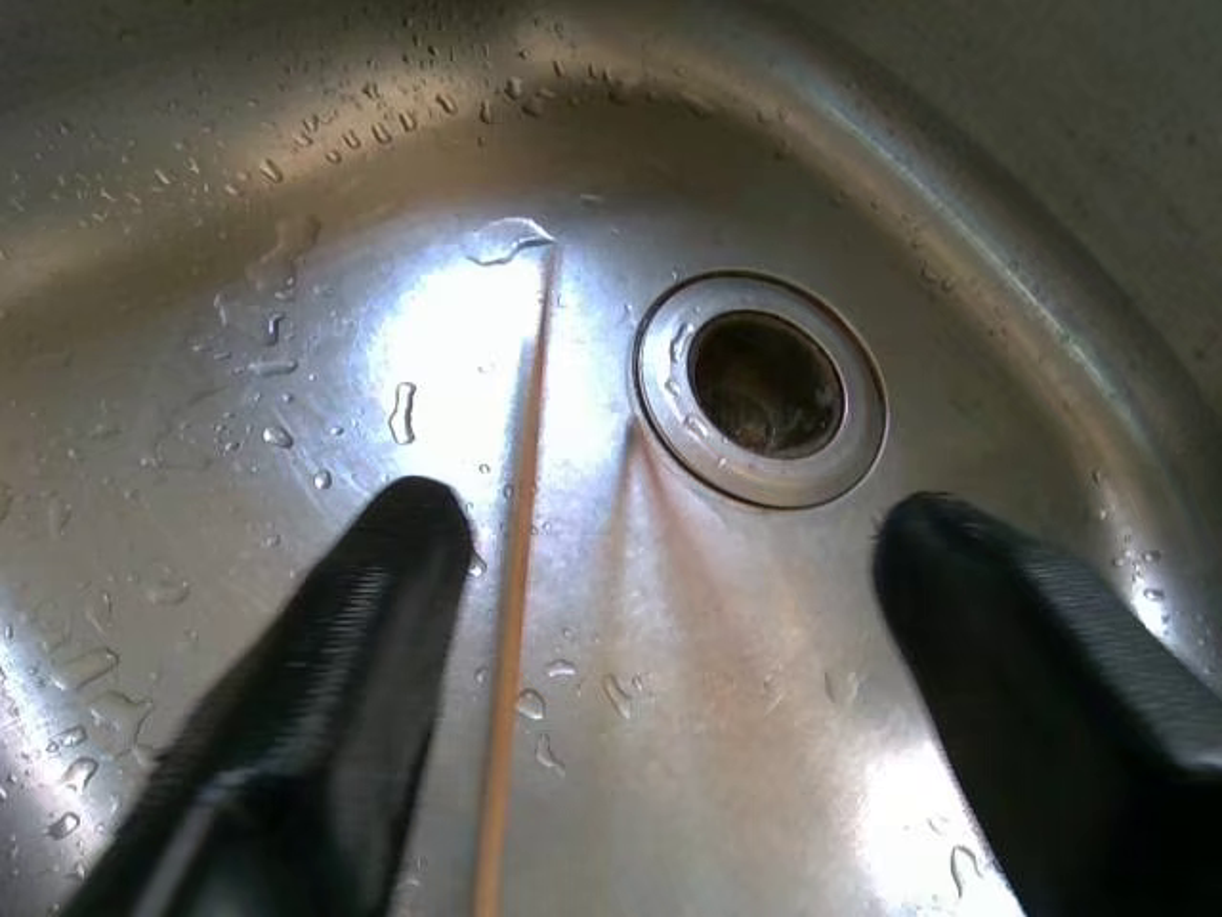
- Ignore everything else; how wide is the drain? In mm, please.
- 100 mm
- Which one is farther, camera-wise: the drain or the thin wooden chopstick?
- the drain
